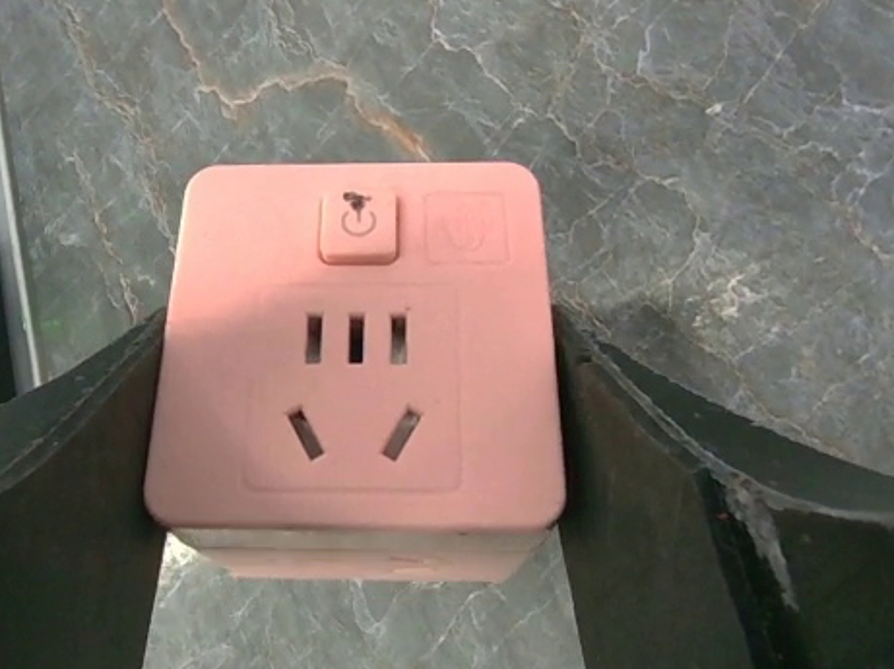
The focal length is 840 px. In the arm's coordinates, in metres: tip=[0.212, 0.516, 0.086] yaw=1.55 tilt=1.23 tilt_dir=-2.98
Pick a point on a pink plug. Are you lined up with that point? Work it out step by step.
Pink plug: at (359, 439)
Going straight down, the gripper lands at: (361, 322)
Error right in the image ≈ 0.011 m
Error up in the image ≈ -0.022 m
Image right, in the arm's axes = (cos(yaw), sin(yaw)) = (cos(1.55), sin(1.55)) = (0.021, 1.000)
Image up, in the arm's axes = (-sin(yaw), cos(yaw)) = (-1.000, 0.021)
Move = error right × image right + error up × image up = 0.011 × (0.021, 1.000) + (-0.022) × (-1.000, 0.021) = (0.022, 0.011) m
Target = tip + move = (0.212, 0.516) + (0.022, 0.011) = (0.234, 0.527) m
Length of the move = √(0.022² + 0.011²) = 0.025 m
Lined up (within 0.02 m)? 0.025 ≥ 0.02, so no
